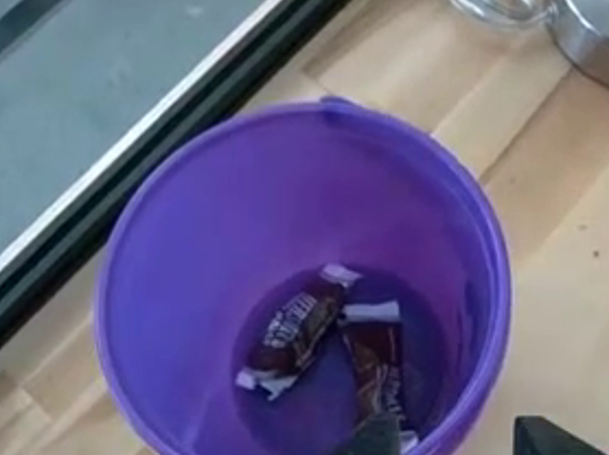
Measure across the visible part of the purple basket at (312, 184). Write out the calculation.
Physical span ≈ 14.3 cm
Edges: (97, 330), (507, 269)
Span in pixels = √((507 − 97)² + (330 − 269)²) = 415 px
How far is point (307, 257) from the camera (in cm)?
36.0
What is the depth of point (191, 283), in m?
0.307
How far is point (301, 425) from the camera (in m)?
0.344
